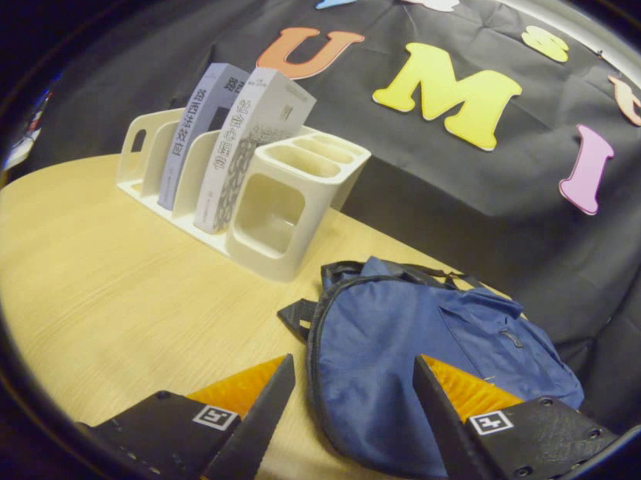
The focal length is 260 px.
3D distance between the spot at [523, 325] and the spot at [337, 89] (inches): 32.2
farthest of the spot at [209, 243] and the spot at [563, 237]: spot at [563, 237]
measured depth of the spot at [523, 325] (inches): 12.3
nearer the camera, the spot at [227, 390] or the spot at [412, 212]: spot at [227, 390]
sensor-to-spot at [337, 89] distance (inches): 25.4
